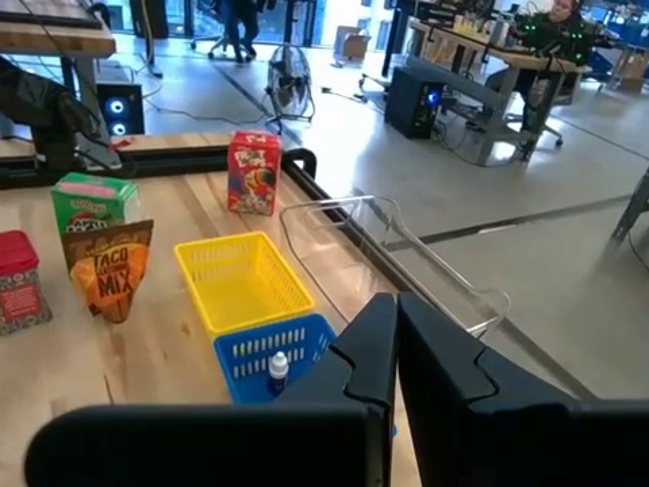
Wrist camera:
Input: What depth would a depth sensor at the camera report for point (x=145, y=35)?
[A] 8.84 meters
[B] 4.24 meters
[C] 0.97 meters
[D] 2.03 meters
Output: B
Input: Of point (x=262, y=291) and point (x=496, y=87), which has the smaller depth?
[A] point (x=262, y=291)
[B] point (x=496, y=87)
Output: A
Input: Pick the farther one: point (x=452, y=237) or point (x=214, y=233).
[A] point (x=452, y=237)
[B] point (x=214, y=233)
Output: A
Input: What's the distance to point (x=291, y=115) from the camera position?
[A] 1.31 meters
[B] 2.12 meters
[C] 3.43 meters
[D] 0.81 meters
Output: C
